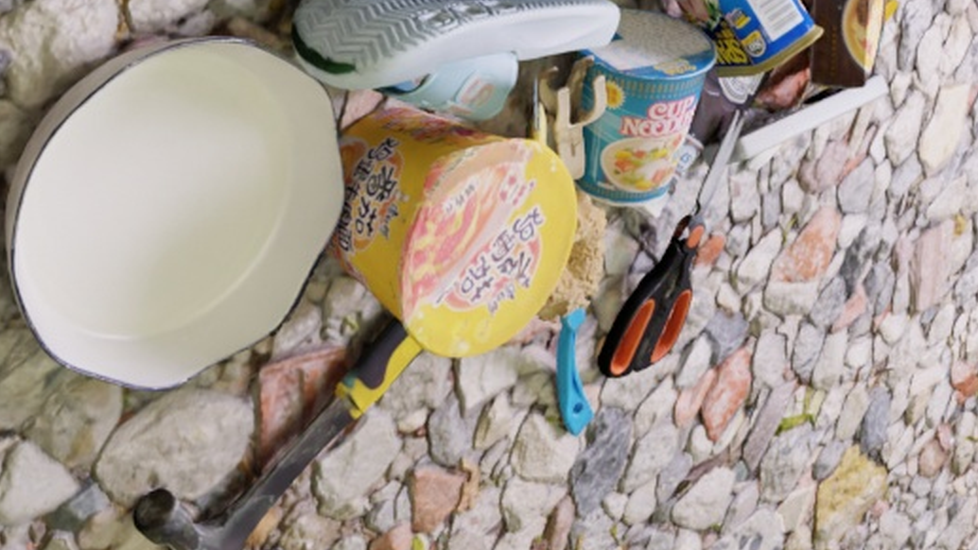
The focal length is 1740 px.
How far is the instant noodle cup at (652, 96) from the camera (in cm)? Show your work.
Edge pixels: (662, 13), (612, 205)
Physical span across the line of sight ≈ 13.3 cm
Apparent span = √((662 − 612)² + (205 − 13)²) = 198 px
Depth = focal length × physical span / apparent span = 1740 × 13.3 / 198 = 116.9 cm
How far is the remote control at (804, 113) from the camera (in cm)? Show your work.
Edge pixels: (738, 151), (886, 83)
Physical span across the line of sight ≈ 12.2 cm
Apparent span = √((886 − 738)² + (151 − 83)²) = 163 px
Depth = focal length × physical span / apparent span = 1740 × 12.2 / 163 = 130.2 cm
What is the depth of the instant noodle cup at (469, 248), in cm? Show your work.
Edge pixels: (453, 122), (453, 358)
Physical span across the line of sight ≈ 14.2 cm
Apparent span = 358 − 122 = 236 px
Depth = focal length × physical span / apparent span = 1740 × 14.2 / 236 = 104.7 cm
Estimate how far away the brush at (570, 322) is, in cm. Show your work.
Edge pixels: (581, 195), (563, 426)
Physical span across the line of sight ≈ 16.2 cm
Apparent span = √((581 − 563)² + (426 − 195)²) = 232 px
Depth = focal length × physical span / apparent span = 1740 × 16.2 / 232 = 121.5 cm
